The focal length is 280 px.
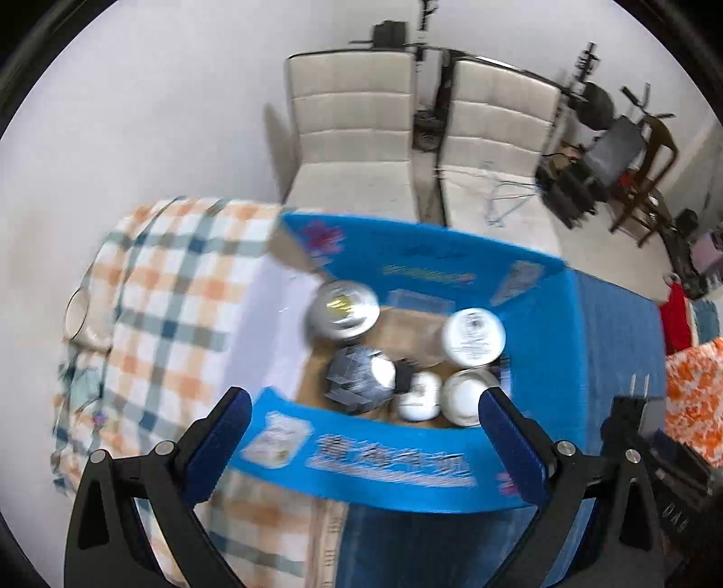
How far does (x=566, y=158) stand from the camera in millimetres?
1252

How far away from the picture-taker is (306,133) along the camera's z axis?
2.628ft

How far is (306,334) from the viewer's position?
1.072 feet

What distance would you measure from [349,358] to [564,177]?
1692mm

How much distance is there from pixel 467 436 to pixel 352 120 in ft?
3.018

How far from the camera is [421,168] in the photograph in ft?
4.728

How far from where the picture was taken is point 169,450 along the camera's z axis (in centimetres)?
6.2

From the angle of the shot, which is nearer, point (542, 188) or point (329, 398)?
point (329, 398)

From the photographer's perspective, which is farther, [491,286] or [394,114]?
[394,114]

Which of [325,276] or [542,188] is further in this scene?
[542,188]

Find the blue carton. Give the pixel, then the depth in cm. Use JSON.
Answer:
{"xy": [362, 457], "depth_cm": 22.9}

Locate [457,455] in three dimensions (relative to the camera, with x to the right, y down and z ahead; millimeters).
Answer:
(95, 149, 241)

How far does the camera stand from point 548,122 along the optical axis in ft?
2.096

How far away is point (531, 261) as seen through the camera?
260 mm

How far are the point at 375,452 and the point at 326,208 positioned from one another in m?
0.742

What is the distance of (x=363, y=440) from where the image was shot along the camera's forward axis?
0.255 metres

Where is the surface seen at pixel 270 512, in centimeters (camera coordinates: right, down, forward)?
(-11.3, 24.9, 25.5)

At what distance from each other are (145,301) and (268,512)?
37.0 cm
